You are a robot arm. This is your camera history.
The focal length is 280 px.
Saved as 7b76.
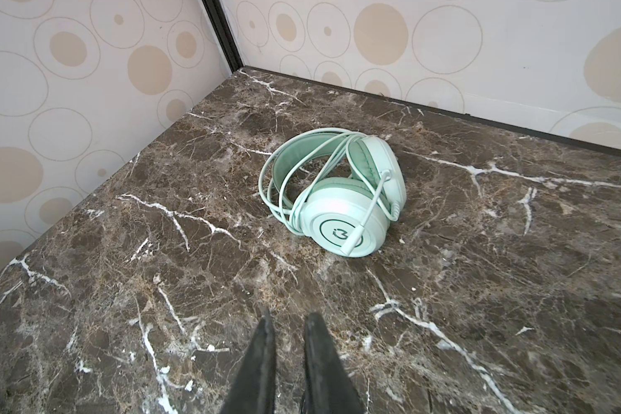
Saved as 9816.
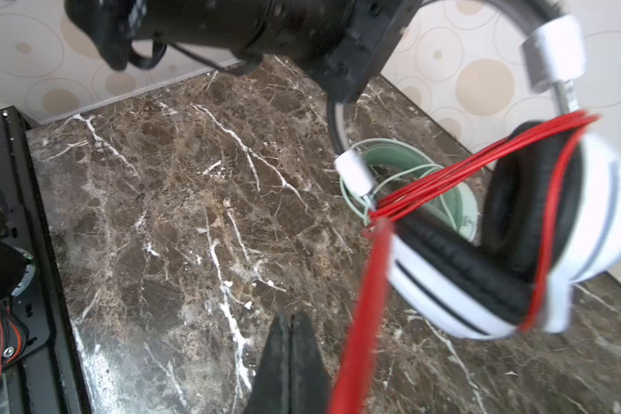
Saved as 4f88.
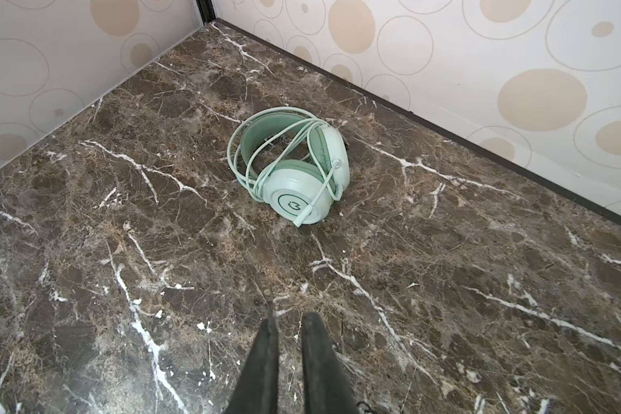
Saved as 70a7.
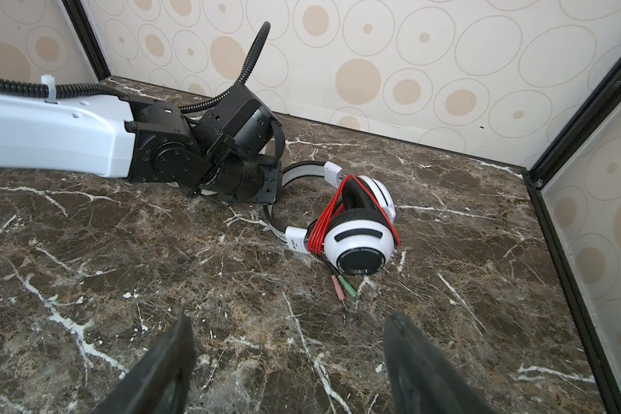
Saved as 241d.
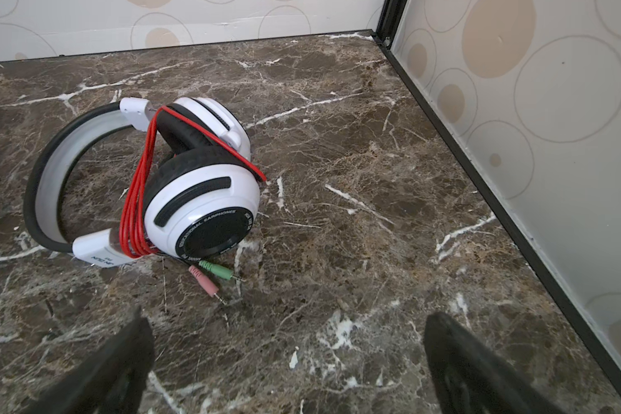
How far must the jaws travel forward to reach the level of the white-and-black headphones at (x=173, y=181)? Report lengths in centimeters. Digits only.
12.1

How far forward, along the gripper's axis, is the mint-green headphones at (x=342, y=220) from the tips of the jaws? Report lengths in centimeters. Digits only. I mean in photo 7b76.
19.1

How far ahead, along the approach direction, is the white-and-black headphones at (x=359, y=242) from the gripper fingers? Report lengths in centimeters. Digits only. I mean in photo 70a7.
22.2

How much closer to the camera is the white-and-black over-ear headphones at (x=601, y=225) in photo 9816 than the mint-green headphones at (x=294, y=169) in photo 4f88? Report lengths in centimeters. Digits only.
24.0

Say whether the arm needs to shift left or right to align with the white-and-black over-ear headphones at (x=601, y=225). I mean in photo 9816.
right

